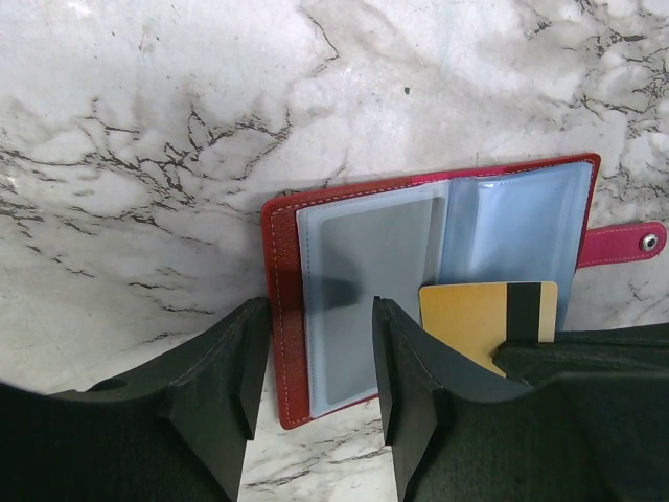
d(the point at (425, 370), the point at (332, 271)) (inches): 2.9
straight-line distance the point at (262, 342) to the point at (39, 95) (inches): 3.7
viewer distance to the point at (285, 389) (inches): 6.5
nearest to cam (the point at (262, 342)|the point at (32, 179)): point at (32, 179)
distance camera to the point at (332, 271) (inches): 5.9
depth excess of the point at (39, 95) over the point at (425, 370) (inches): 0.9
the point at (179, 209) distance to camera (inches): 5.0
